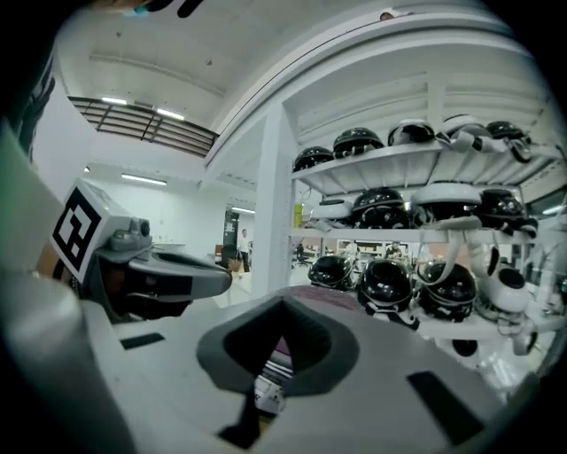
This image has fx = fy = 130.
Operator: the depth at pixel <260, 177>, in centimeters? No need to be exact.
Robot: 105 cm.
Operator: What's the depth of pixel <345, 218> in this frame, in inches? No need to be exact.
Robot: 29 in.
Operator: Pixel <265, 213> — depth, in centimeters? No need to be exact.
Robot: 96 cm.
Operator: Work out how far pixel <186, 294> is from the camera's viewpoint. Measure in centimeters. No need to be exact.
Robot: 10 cm.
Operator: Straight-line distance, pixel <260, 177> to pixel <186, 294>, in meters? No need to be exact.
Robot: 1.07 m.
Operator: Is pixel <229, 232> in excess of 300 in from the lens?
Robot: No.
